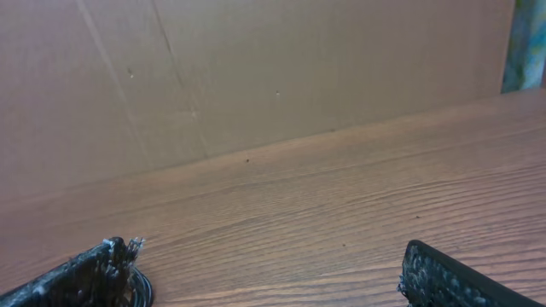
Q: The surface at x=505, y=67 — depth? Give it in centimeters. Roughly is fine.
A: About 57 cm from the camera.
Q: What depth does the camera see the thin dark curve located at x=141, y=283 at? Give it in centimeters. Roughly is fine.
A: Roughly 32 cm from the viewpoint.
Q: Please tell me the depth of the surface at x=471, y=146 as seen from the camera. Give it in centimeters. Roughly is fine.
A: Looks like 45 cm.
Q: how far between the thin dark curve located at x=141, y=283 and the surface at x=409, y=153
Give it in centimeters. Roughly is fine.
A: I get 44 cm.
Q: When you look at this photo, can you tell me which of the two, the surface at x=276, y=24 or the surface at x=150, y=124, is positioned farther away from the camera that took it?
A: Probably the surface at x=150, y=124.
